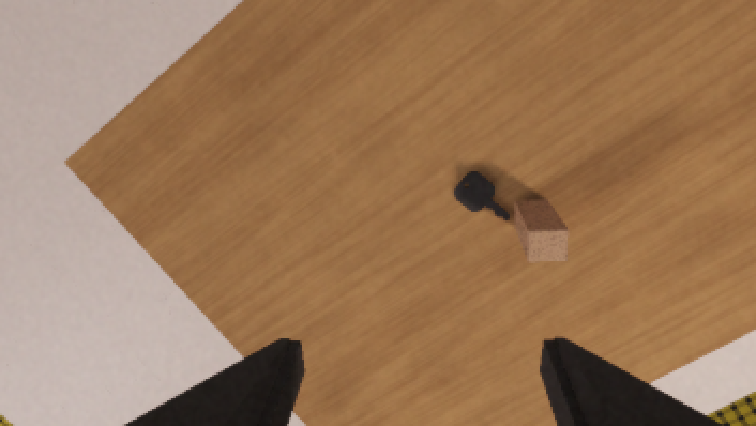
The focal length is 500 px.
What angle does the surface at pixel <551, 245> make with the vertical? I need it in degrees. 90
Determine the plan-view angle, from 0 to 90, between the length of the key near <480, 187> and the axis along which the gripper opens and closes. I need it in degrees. 39
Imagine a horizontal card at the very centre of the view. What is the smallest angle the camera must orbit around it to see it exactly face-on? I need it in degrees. 18
